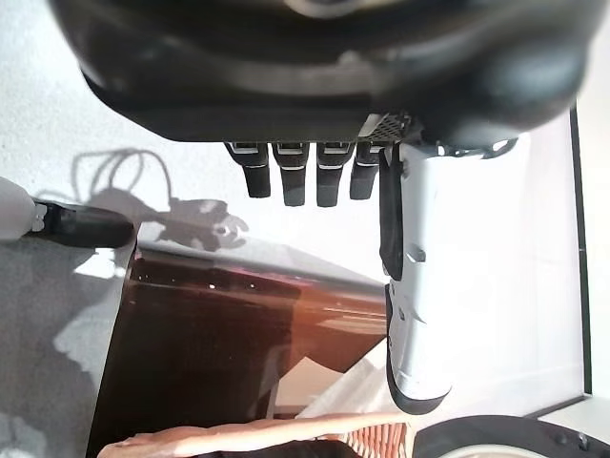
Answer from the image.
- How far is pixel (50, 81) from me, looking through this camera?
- It's about 48.8 cm away.
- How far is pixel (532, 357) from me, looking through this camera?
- It's about 113.6 cm away.
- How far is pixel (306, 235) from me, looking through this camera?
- It's about 69.6 cm away.
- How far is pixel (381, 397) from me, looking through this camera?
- It's about 75.6 cm away.
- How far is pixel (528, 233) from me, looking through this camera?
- It's about 120.2 cm away.
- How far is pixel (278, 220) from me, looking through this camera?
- It's about 66.6 cm away.
